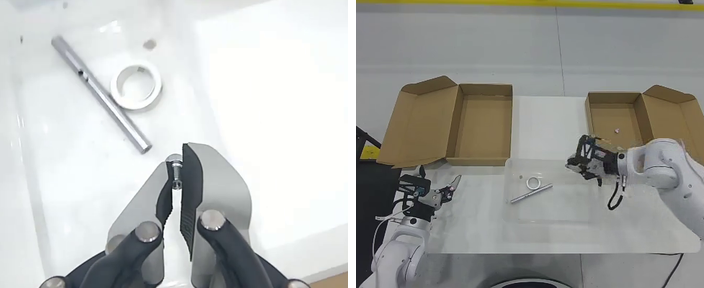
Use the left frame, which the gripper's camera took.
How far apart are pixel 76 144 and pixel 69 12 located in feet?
0.43

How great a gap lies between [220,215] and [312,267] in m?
0.19

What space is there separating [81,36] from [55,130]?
0.10 meters

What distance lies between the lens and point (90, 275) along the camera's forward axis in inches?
2.78

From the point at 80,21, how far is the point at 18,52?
0.242ft

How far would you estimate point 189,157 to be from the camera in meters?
0.12

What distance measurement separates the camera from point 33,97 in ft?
0.88

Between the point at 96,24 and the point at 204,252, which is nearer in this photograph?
the point at 204,252

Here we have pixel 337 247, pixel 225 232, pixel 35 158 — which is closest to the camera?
pixel 225 232

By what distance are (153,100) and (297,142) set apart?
5.81 inches

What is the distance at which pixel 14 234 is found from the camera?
0.24 m

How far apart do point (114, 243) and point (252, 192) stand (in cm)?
17.7

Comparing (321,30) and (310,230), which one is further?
(321,30)

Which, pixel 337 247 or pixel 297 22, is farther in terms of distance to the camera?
pixel 297 22

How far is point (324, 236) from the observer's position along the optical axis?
22.1 cm

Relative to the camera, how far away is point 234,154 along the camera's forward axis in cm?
24.0

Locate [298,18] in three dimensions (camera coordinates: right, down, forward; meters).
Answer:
(0.132, -0.132, 0.262)

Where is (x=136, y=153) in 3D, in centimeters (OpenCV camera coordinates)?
(-3.7, 1.3, 25.0)

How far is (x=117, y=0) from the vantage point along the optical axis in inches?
9.90

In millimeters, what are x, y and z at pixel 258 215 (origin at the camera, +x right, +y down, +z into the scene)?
(77, 70, 229)

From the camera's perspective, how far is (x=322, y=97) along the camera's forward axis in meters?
0.24

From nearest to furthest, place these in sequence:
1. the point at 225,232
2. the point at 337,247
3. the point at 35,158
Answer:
the point at 225,232 → the point at 337,247 → the point at 35,158
